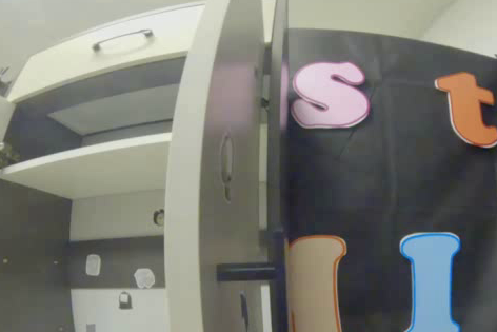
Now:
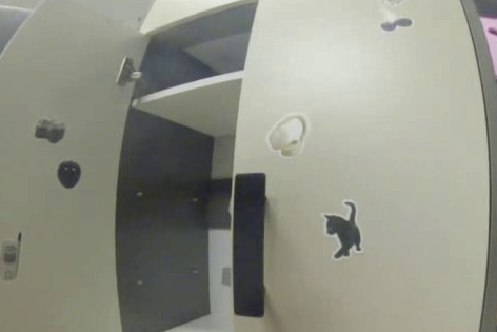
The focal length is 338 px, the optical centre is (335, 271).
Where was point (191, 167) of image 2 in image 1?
[50, 231]
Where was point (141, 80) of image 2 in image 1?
[4, 151]
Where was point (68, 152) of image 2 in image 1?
out of view
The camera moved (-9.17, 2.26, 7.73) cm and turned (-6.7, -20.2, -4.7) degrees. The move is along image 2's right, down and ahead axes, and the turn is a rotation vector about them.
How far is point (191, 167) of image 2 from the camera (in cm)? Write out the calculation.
Same point in image 1: (50, 231)
Lens distortion: too large to triangulate
Depth ≈ 56.8 cm
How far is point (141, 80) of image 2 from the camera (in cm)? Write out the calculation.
Same point in image 1: (4, 151)
Lens distortion: too large to triangulate
Depth ≈ 39.1 cm
